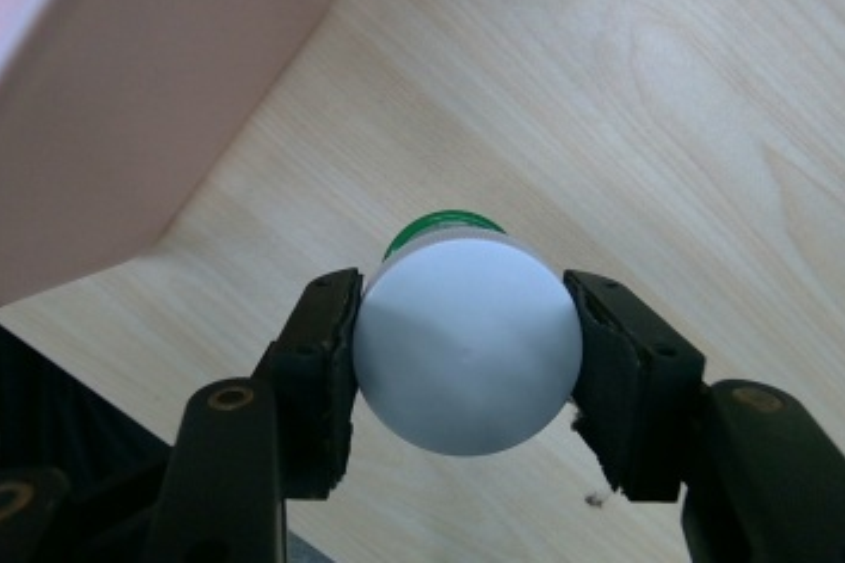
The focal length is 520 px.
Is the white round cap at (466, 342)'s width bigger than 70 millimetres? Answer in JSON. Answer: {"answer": false}
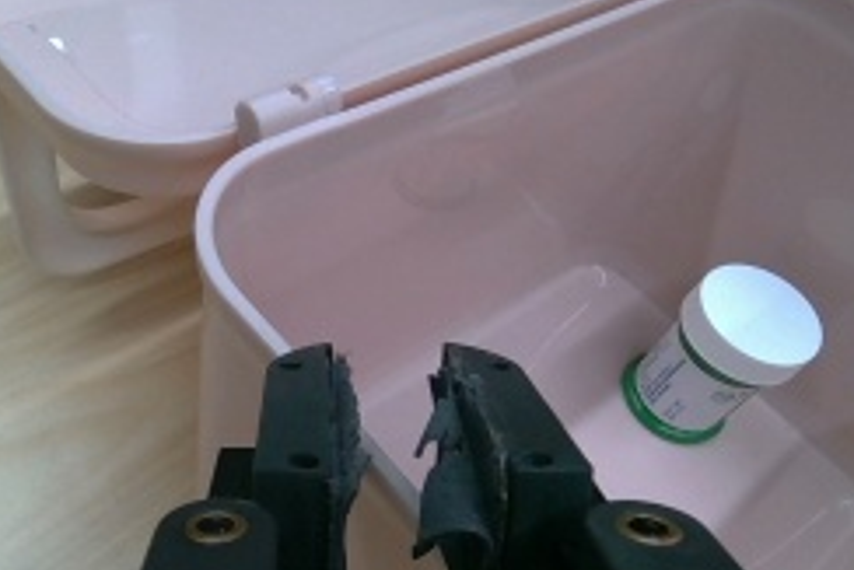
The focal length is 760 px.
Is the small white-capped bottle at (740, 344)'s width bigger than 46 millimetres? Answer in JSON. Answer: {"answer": false}
